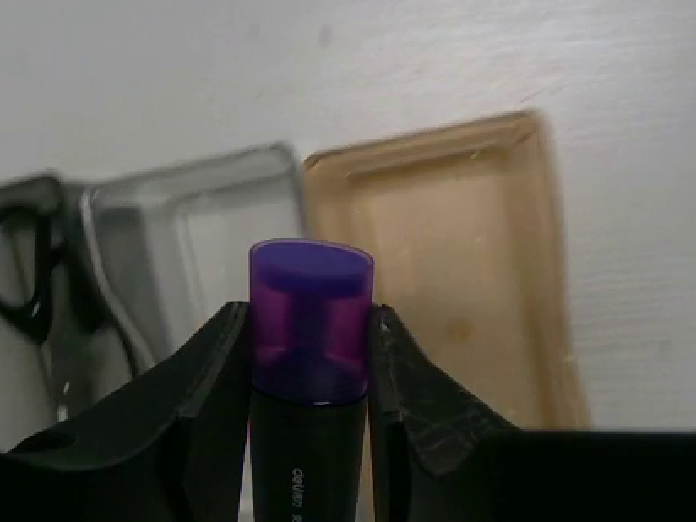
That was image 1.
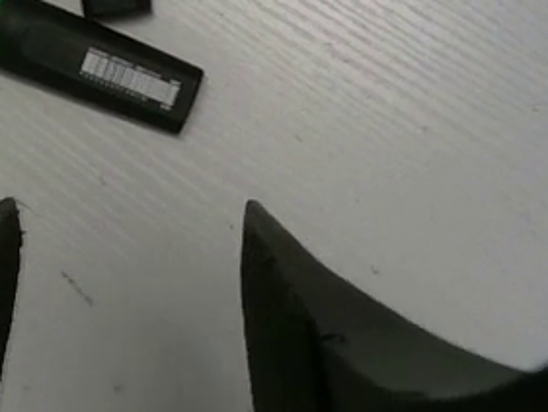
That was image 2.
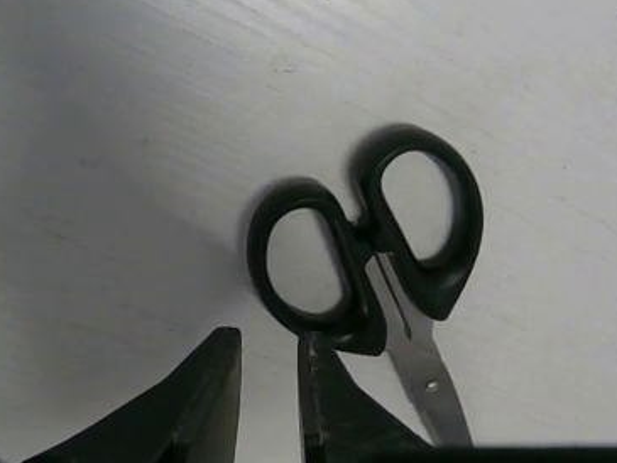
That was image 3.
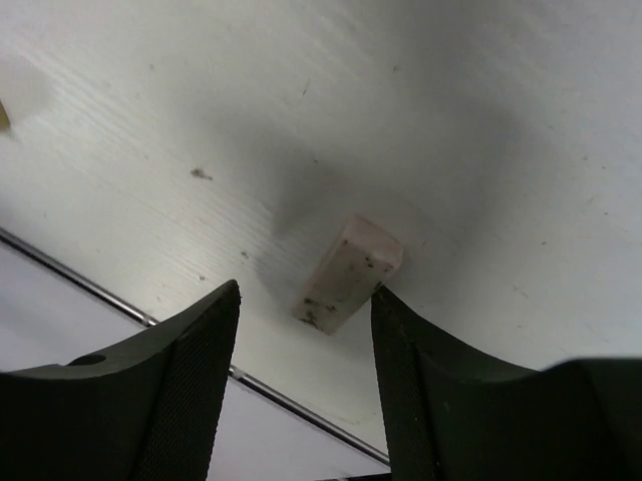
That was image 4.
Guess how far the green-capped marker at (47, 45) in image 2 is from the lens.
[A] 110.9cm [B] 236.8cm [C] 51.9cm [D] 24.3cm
[D] 24.3cm

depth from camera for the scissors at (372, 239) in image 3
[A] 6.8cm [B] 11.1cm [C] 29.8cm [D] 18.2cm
[D] 18.2cm

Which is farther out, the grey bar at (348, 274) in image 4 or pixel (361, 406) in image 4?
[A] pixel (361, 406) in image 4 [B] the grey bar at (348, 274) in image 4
[A] pixel (361, 406) in image 4

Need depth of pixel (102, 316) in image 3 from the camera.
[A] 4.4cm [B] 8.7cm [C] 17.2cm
[C] 17.2cm

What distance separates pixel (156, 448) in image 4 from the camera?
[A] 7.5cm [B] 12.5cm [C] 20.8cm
[A] 7.5cm

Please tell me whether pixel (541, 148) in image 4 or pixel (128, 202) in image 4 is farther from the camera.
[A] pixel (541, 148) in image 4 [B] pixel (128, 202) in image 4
[B] pixel (128, 202) in image 4

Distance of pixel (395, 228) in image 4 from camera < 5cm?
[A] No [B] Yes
[A] No

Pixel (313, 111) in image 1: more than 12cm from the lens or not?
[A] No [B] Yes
[B] Yes

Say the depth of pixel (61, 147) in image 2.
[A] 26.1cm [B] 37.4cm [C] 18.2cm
[A] 26.1cm

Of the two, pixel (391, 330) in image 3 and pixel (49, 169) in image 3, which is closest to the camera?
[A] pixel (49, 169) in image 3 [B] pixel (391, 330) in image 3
[A] pixel (49, 169) in image 3

